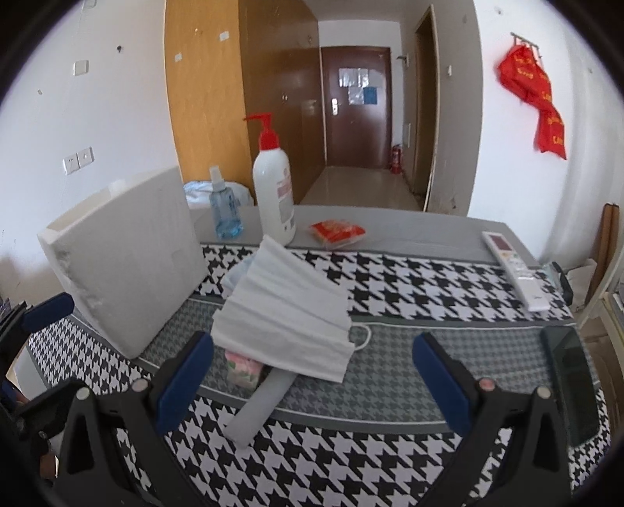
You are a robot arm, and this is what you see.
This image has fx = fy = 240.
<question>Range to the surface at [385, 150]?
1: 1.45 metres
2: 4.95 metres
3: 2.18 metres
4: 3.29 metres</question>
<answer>4</answer>
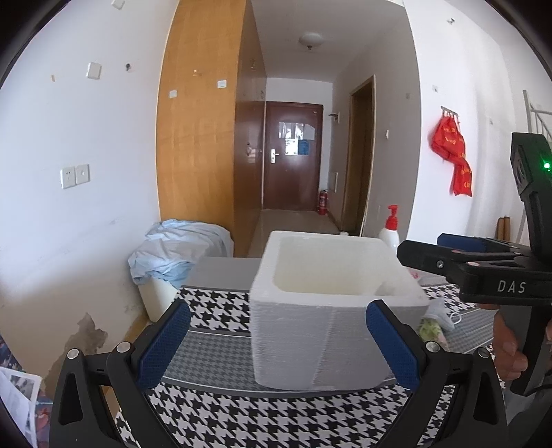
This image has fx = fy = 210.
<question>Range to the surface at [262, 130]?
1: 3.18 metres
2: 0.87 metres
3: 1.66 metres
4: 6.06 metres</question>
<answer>1</answer>
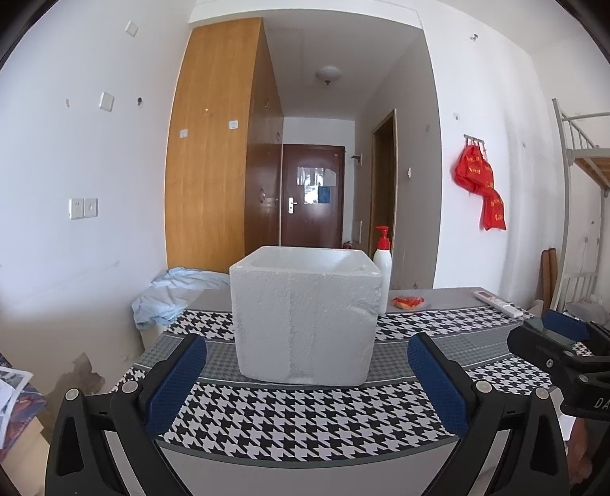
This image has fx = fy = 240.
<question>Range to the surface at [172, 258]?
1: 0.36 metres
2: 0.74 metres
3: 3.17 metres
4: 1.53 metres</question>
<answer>4</answer>
